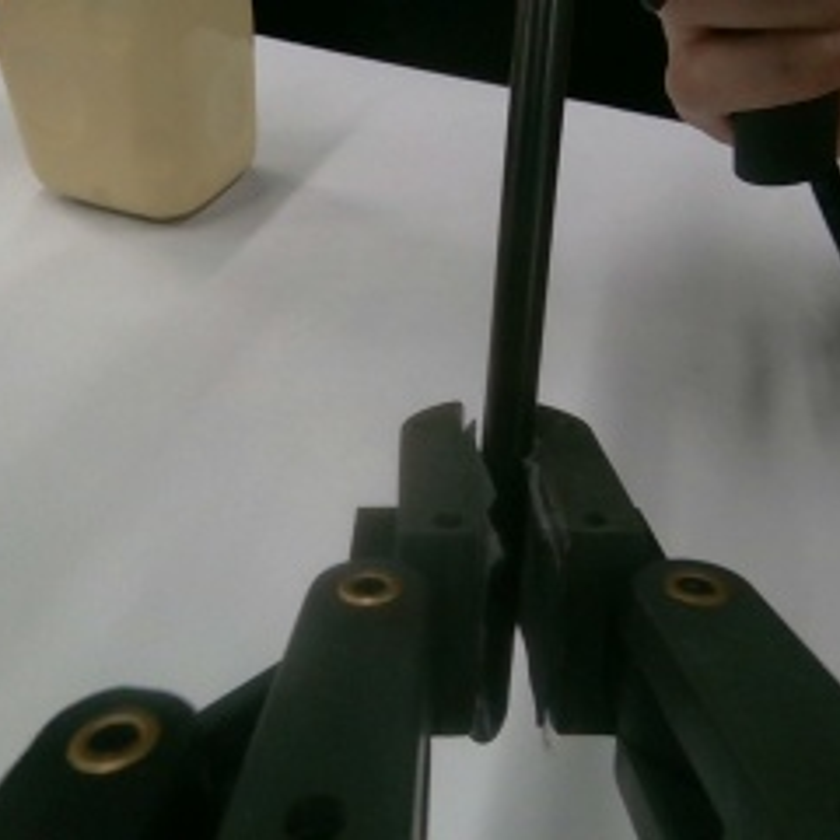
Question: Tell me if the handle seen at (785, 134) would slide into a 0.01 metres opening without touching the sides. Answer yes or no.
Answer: No

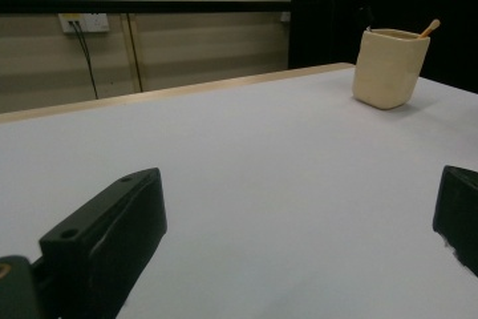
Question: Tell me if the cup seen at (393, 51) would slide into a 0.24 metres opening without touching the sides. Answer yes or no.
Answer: Yes

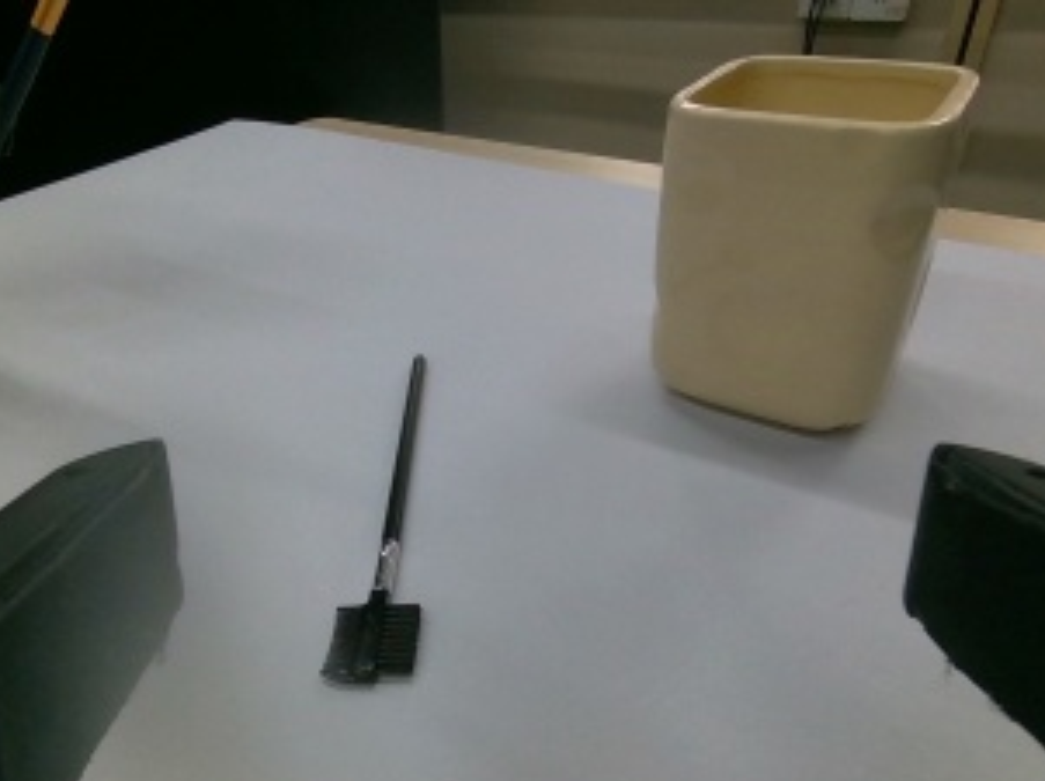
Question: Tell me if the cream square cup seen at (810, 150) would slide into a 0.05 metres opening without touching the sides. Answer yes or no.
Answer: No

